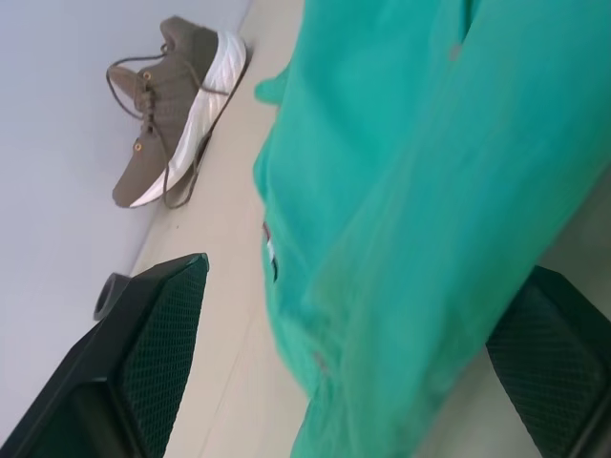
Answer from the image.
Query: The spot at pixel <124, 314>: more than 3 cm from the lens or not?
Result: Yes.
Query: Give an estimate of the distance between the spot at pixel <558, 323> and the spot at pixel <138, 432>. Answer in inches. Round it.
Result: Straight line: 3 in.
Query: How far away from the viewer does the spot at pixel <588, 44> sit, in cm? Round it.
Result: Roughly 7 cm from the viewpoint.
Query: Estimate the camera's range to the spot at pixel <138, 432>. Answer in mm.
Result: Close to 63 mm.
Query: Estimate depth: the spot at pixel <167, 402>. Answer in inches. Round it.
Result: It's roughly 3 in from the lens.
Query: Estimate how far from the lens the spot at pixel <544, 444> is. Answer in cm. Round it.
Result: The camera is 7 cm from the spot at pixel <544, 444>.
